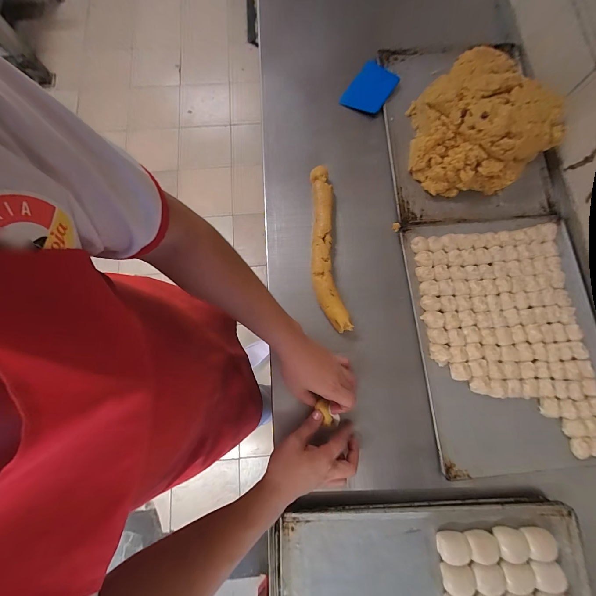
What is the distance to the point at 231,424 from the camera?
0.529m

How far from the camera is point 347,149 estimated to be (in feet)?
1.975

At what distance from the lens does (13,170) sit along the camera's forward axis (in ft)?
0.508

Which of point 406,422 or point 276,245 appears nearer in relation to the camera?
point 406,422

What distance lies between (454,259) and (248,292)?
1.328 ft

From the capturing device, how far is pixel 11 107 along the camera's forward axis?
0.524 feet

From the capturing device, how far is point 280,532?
1.372ft

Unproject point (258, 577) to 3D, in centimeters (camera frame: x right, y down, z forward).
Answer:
(-16.6, 118.2, 114.8)

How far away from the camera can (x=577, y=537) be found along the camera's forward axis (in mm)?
420

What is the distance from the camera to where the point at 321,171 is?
55.7cm

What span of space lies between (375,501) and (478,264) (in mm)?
460

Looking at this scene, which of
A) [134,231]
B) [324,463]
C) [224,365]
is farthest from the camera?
[224,365]

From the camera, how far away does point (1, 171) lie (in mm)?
149

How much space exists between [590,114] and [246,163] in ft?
4.641

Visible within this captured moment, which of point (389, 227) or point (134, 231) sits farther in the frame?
point (389, 227)

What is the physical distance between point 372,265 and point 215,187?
1476mm

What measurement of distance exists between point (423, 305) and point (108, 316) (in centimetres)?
48.2

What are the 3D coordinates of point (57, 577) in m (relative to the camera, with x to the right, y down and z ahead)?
(-0.140, 0.163, 0.158)

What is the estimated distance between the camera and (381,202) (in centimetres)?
56.8

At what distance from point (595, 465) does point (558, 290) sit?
30.4cm

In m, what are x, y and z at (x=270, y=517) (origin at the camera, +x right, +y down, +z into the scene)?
(-0.035, 0.275, 0.340)

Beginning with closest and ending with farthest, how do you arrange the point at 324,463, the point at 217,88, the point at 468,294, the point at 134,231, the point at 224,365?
1. the point at 134,231
2. the point at 324,463
3. the point at 224,365
4. the point at 468,294
5. the point at 217,88

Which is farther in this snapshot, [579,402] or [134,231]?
[579,402]
